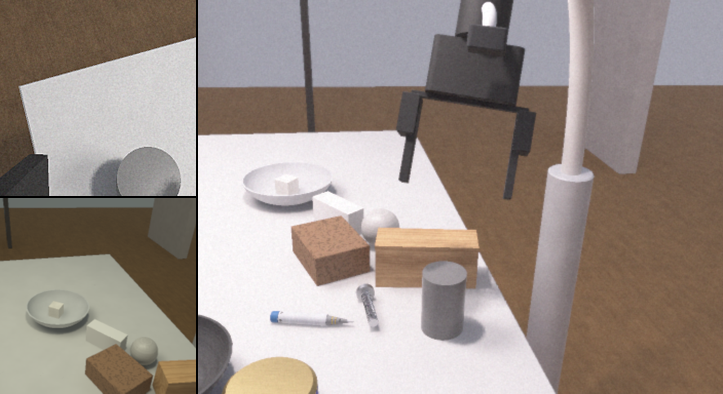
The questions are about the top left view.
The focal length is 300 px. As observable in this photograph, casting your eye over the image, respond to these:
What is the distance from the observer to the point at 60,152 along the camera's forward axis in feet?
1.052

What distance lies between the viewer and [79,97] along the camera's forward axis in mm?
344

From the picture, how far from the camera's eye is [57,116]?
33.6 cm

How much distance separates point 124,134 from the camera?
0.324 m

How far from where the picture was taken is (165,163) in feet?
0.773
